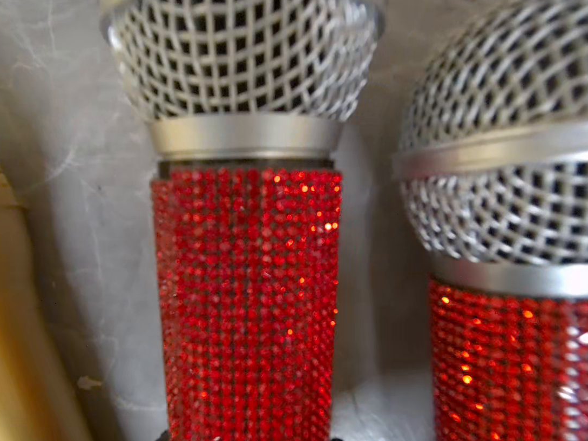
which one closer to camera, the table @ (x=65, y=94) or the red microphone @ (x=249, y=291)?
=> The red microphone is nearer the lens.
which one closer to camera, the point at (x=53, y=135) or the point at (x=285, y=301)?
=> The point at (x=285, y=301) is nearer the lens.
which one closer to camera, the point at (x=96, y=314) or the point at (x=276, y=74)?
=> The point at (x=276, y=74) is nearer the lens.
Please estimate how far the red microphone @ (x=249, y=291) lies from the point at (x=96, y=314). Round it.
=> Looks like 3 inches.
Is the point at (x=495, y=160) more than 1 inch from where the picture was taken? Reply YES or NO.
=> YES
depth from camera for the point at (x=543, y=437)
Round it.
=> I'd estimate 3 inches.
